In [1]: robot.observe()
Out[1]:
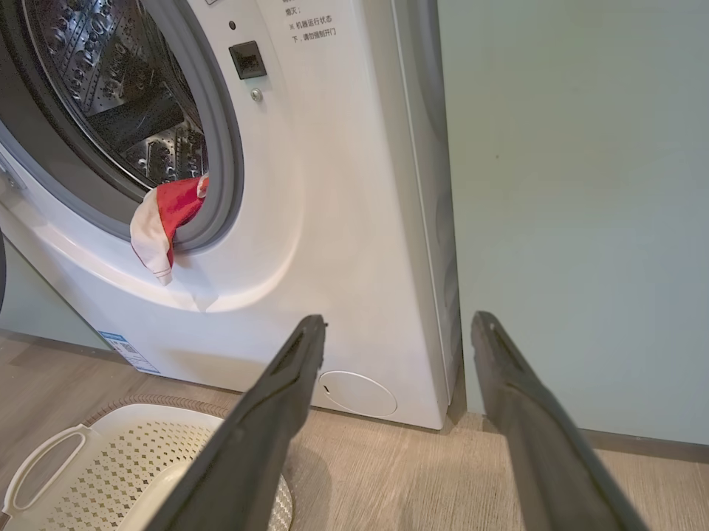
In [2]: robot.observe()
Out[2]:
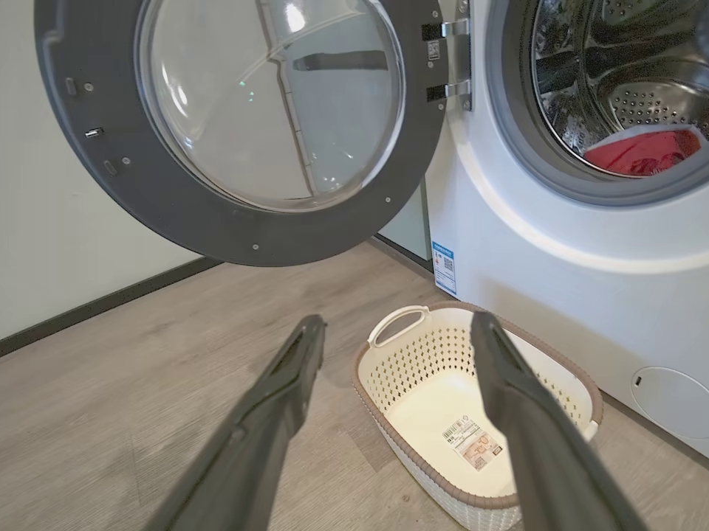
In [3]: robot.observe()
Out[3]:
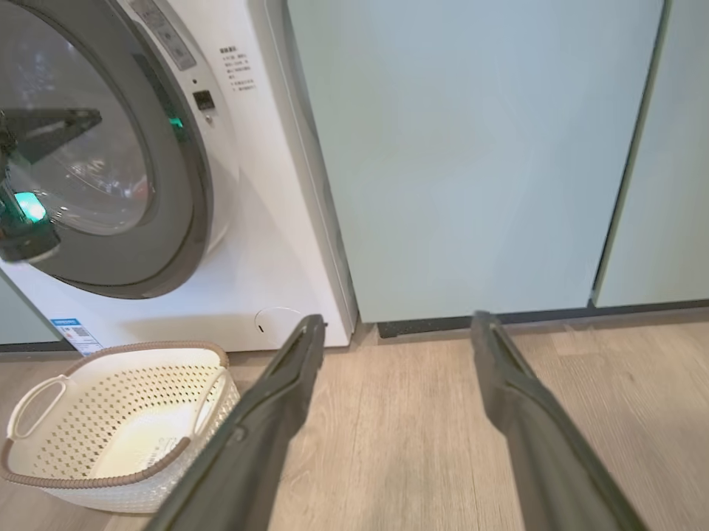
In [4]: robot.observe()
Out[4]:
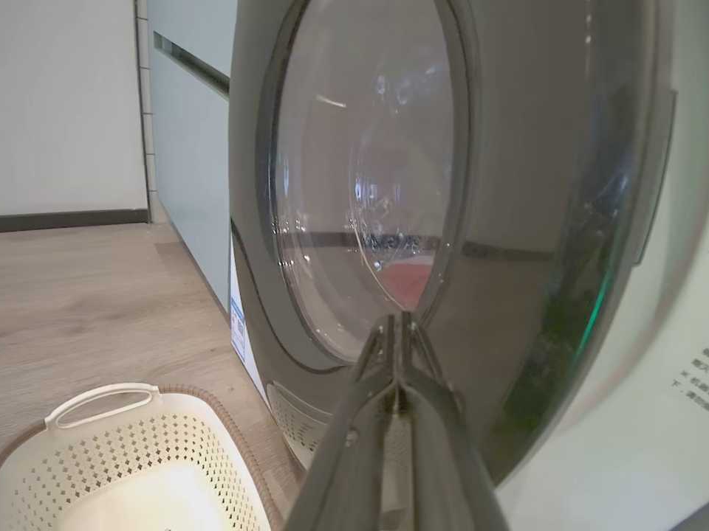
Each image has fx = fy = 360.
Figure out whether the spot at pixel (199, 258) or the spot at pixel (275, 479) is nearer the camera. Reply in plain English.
The spot at pixel (275, 479) is in front.
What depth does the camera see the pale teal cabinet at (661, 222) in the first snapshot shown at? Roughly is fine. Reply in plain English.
About 214 millimeters from the camera.
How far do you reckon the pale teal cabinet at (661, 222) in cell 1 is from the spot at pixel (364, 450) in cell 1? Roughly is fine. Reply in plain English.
Looks like 467 millimeters.
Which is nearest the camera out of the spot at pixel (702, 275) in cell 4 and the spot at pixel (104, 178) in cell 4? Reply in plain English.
The spot at pixel (702, 275) in cell 4 is the nearer one.
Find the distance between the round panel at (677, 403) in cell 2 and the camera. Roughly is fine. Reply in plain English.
Maybe 416 millimeters.
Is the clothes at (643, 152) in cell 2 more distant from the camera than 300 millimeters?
Yes
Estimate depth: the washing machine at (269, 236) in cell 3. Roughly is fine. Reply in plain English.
580 millimeters.
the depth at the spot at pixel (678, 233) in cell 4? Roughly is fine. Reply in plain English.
Its depth is about 151 millimeters.
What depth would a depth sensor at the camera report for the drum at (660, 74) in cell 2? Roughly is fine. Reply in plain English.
The drum at (660, 74) in cell 2 sits about 560 millimeters away.
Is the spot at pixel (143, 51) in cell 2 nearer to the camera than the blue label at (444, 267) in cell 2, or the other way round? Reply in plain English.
The nearer one is the spot at pixel (143, 51) in cell 2.
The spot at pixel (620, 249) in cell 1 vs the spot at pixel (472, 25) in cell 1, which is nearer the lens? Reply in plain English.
The spot at pixel (472, 25) in cell 1 is the nearer one.
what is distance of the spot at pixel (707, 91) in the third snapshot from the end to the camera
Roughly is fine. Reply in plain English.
That's 491 millimeters.
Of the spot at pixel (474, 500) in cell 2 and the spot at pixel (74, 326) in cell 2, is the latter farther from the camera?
Yes
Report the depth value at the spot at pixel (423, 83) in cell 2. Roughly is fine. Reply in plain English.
Close to 488 millimeters.
